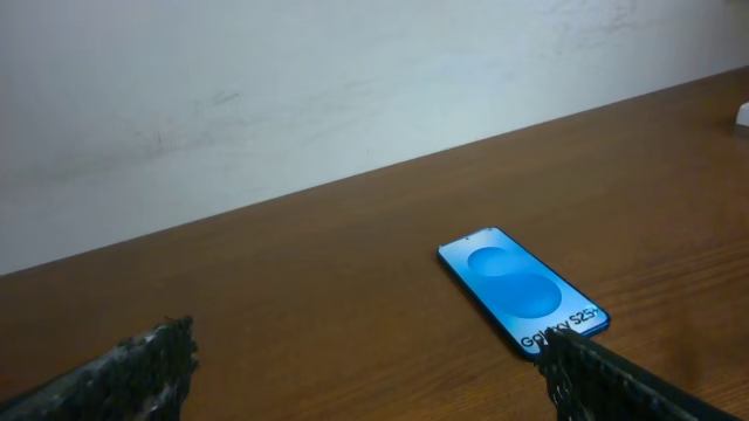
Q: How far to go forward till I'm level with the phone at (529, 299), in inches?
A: Around 7 in forward.
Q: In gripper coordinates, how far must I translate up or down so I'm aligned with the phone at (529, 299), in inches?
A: Move the gripper 5 in down.
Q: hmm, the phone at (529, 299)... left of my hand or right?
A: The phone at (529, 299)? right.
